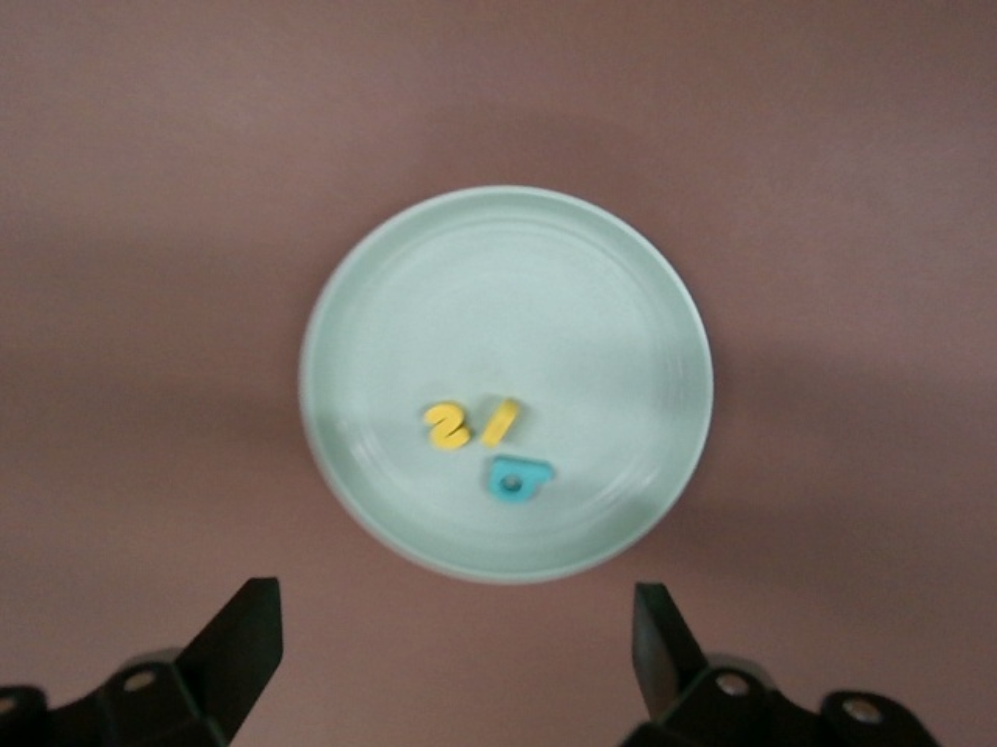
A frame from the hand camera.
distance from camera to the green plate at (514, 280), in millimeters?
300mm
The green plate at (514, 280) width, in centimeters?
20.0cm
